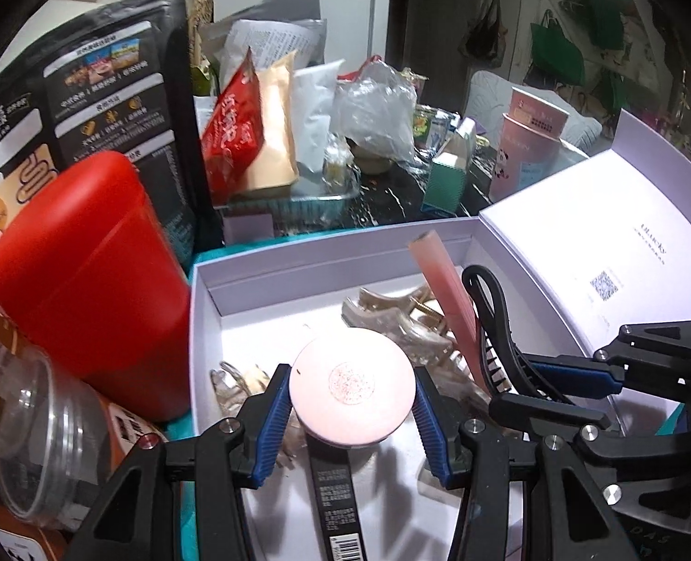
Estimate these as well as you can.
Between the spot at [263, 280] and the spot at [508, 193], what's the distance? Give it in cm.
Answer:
34.1 cm
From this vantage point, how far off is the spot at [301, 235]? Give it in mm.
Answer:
265 mm
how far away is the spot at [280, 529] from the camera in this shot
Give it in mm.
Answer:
108 mm
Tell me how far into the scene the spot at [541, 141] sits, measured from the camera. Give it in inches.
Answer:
10.1 in
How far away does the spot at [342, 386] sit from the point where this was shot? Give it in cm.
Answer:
10.1 cm
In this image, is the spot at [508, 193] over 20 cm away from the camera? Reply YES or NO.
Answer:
YES
